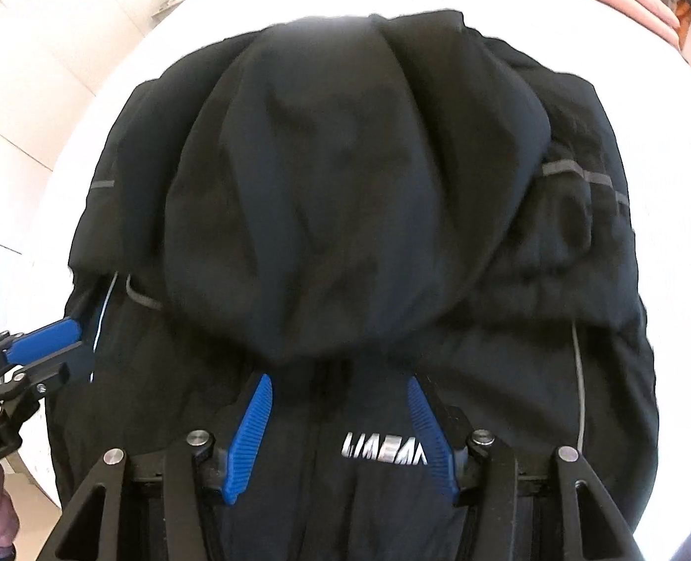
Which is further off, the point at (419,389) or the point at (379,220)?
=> The farther one is the point at (379,220).
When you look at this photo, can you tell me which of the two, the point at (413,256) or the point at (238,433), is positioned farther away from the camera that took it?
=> The point at (413,256) is further away.
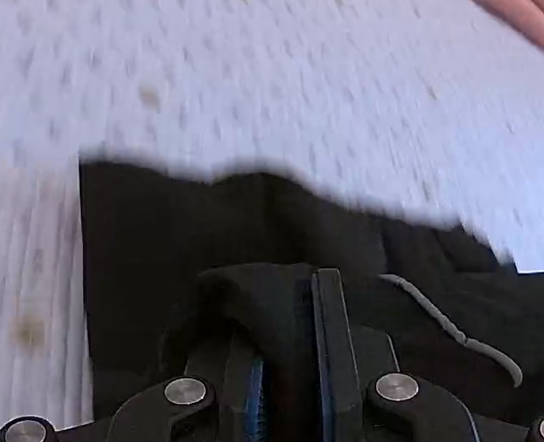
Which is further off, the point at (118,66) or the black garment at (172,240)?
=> The farther one is the point at (118,66).
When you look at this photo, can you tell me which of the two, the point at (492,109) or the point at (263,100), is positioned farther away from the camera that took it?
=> The point at (492,109) is further away.
